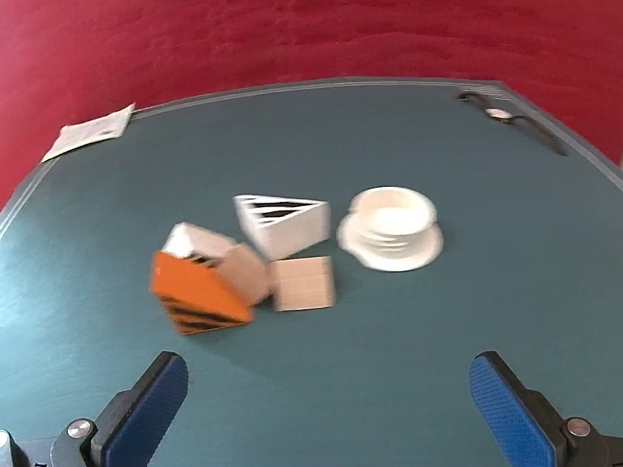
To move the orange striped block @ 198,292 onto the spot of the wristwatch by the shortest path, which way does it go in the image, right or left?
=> Right.
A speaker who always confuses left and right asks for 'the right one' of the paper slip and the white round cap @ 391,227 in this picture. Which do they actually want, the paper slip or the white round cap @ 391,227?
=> The paper slip.
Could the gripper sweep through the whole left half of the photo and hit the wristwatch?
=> No.
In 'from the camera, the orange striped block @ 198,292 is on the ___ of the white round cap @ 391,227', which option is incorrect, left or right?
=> Right.
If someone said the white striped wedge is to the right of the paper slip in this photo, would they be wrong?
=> No.
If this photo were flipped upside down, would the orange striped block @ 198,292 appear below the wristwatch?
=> No.
